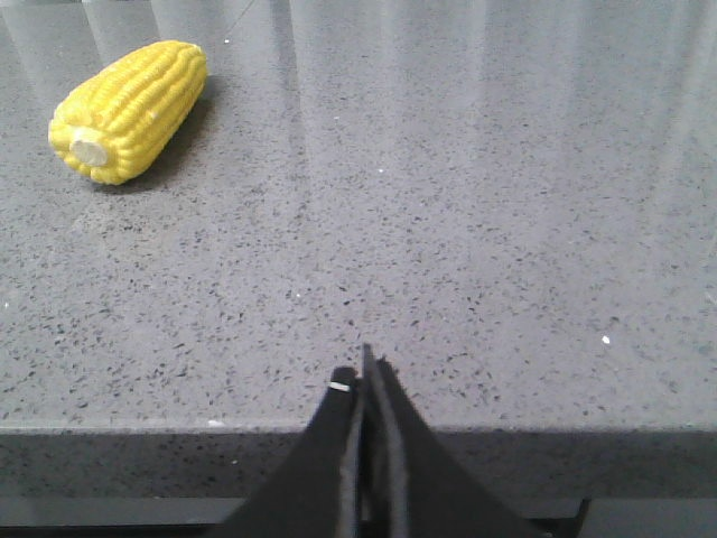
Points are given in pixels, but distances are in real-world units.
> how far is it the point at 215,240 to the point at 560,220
Estimated: 15.5 centimeters.
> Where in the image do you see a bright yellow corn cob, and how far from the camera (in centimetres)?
130,110, 27.5 centimeters
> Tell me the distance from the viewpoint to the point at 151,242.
24.9 centimeters, roughly.
